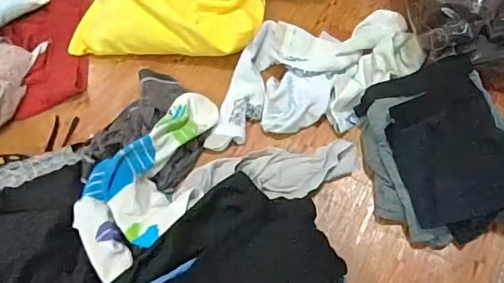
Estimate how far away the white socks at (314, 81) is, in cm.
79.5
